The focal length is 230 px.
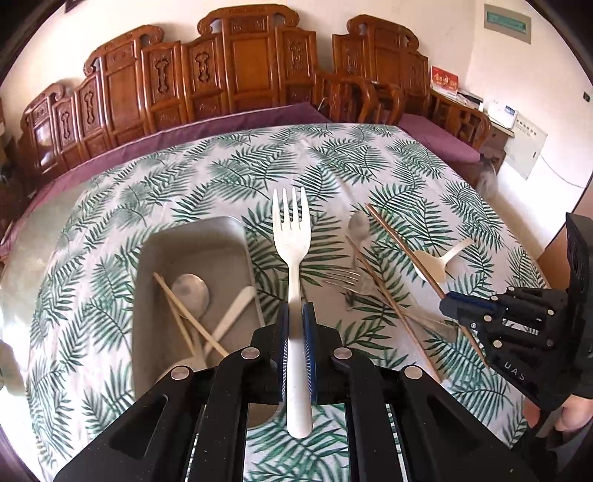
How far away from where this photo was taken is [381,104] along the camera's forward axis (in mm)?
729

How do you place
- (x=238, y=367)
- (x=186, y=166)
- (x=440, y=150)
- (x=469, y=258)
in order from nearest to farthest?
(x=238, y=367)
(x=469, y=258)
(x=186, y=166)
(x=440, y=150)

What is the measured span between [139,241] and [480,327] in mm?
420

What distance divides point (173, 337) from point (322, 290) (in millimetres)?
170

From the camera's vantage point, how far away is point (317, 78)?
924 millimetres

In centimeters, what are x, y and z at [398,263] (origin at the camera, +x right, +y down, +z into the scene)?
(13.2, 1.4, 27.2)

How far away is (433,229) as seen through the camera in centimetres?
31.5

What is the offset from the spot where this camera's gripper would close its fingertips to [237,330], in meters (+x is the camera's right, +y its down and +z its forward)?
(-0.059, 0.043, 0.082)

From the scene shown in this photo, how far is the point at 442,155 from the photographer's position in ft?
2.551

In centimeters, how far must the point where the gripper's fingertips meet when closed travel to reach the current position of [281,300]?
11.0

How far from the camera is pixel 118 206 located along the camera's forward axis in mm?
341

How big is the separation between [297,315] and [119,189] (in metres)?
0.505

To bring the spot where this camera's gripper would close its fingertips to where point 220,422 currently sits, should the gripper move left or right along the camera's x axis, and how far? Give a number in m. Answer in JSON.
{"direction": "left", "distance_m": 0.020}

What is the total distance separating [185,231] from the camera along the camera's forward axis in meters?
0.237

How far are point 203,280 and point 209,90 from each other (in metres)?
1.096

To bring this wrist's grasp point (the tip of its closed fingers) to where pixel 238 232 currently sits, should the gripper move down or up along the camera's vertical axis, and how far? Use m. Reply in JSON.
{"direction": "up", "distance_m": 0.057}

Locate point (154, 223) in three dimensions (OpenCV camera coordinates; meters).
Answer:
(-0.225, -0.046, 0.311)

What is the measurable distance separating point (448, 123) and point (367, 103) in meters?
0.845

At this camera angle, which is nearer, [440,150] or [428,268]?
[428,268]

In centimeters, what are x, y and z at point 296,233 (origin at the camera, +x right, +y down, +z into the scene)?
(0.0, -1.3, 15.6)

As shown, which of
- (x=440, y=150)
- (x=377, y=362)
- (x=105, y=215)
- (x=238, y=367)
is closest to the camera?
(x=238, y=367)

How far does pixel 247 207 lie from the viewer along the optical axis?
1.087 ft

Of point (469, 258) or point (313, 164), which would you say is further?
point (313, 164)

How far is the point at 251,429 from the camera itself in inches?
6.07

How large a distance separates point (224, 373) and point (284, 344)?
28mm

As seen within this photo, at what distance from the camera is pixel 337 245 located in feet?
0.946
